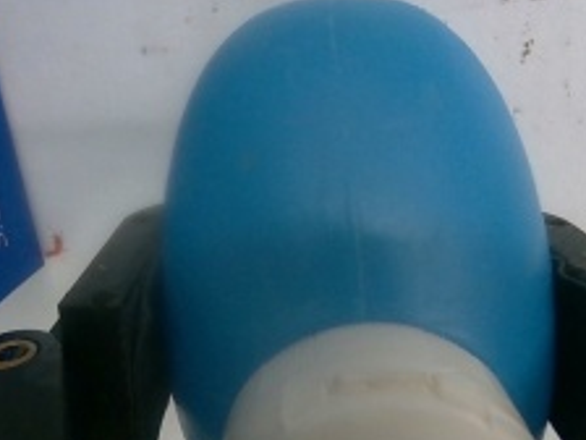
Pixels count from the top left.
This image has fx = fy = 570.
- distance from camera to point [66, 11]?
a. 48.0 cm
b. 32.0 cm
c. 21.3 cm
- c
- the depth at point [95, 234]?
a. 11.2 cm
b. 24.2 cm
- b
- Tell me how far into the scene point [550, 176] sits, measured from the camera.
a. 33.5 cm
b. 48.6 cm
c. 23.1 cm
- c
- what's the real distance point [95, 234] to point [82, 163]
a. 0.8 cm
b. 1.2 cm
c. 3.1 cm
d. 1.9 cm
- c
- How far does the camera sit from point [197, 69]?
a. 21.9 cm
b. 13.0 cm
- a
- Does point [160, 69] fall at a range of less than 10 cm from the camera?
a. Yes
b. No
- b
